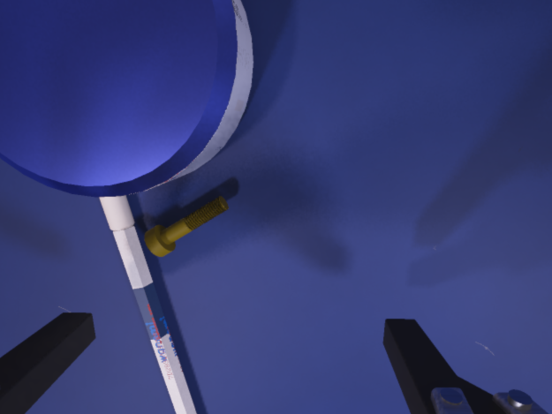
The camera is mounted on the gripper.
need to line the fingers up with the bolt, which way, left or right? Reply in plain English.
The lateral correction needed for the bolt is to the left.
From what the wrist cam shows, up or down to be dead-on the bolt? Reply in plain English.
In my own camera frame, to point at the bolt I have to go up.
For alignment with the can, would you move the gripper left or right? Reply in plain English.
The can is positioned to the gripper's left.
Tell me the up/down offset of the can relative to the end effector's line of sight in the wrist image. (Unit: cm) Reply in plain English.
In the wrist camera image, the vertical offset of the can from the gripper's pointing line is 7.6 centimeters up.
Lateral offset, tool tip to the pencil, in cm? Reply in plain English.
Taken left-right from the claw, the pencil is located 3.8 centimeters left.
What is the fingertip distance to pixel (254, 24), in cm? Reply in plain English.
Measured at the fingertips, my distance to pixel (254, 24) is 10.2 centimeters.
